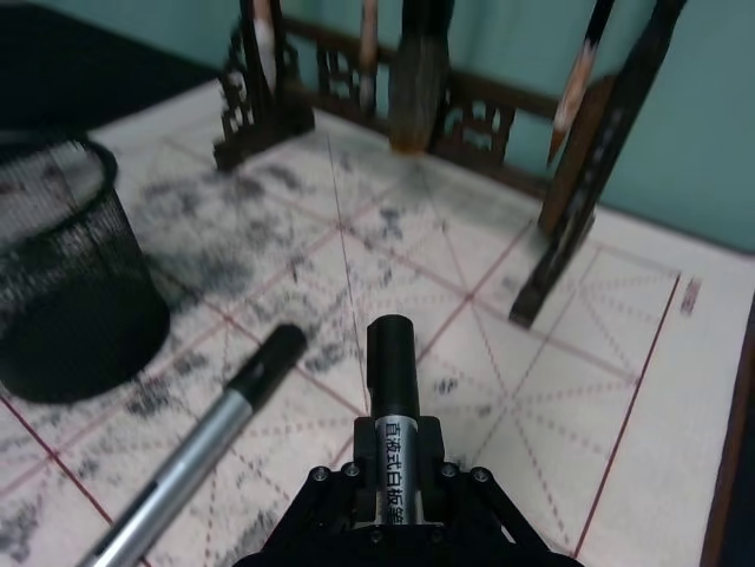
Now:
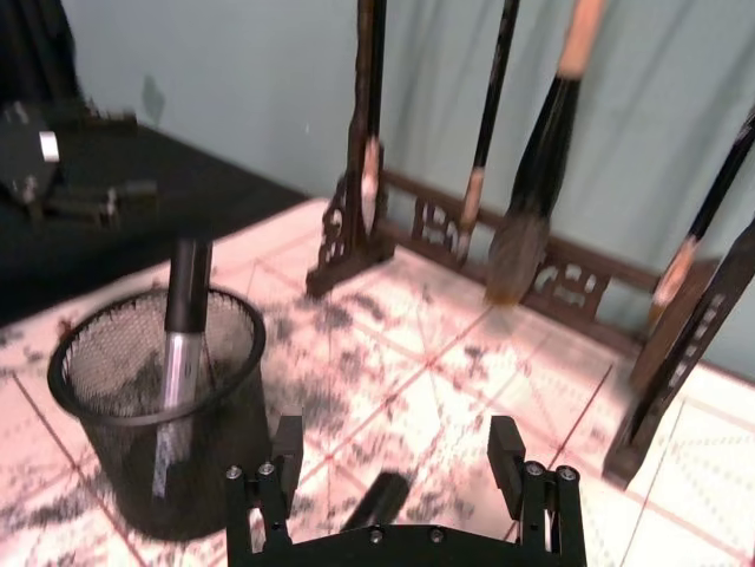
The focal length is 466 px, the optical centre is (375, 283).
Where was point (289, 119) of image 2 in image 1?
out of view
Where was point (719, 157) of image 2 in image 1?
out of view
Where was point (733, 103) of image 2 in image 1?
out of view
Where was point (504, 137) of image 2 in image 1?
out of view
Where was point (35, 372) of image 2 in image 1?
out of view
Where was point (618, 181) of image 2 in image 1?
out of view
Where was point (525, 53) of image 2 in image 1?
out of view
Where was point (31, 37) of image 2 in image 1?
out of view
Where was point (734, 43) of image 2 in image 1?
out of view
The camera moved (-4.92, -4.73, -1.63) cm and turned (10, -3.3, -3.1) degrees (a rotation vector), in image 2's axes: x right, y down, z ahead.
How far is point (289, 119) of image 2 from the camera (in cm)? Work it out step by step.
Match in image 1: out of view, so can't triangulate
Depth ~ 54.5 cm
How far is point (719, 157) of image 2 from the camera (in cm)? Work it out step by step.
Match in image 1: out of view, so can't triangulate
Depth ~ 30.3 cm
